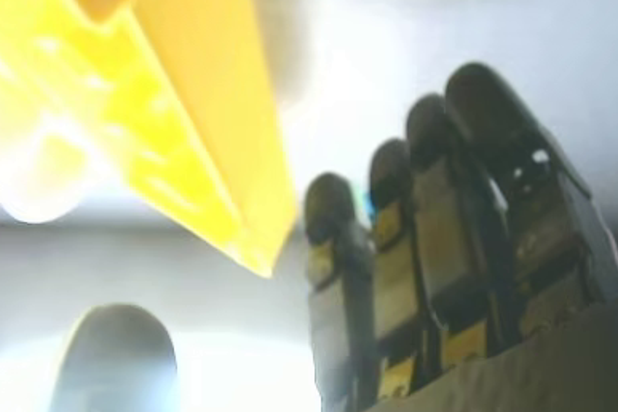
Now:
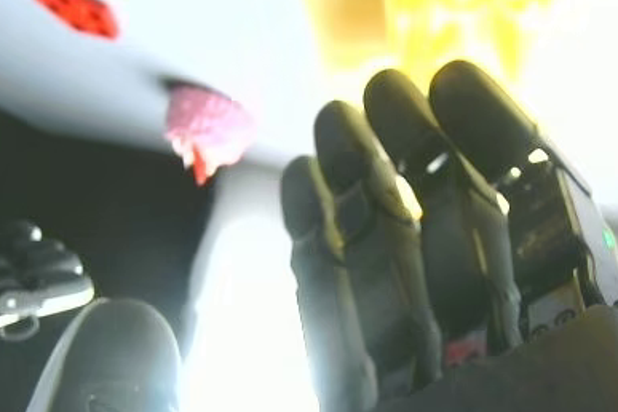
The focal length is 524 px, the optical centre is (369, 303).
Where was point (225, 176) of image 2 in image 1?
out of view
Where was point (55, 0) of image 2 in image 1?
out of view
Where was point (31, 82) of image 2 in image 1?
out of view
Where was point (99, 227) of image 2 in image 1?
out of view
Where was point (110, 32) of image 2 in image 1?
out of view
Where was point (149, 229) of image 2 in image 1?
out of view
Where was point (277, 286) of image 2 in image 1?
out of view
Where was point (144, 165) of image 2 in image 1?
out of view
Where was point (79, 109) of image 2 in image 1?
out of view
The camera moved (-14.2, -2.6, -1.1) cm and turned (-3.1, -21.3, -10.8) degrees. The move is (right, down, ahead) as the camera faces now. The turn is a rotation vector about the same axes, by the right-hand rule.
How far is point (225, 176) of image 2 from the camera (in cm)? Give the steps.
Match in image 1: out of view, so can't triangulate
Depth by eye ≈ 61.6 cm
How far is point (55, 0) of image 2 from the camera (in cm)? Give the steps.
Match in image 1: out of view, so can't triangulate
Depth by eye ≈ 33.9 cm
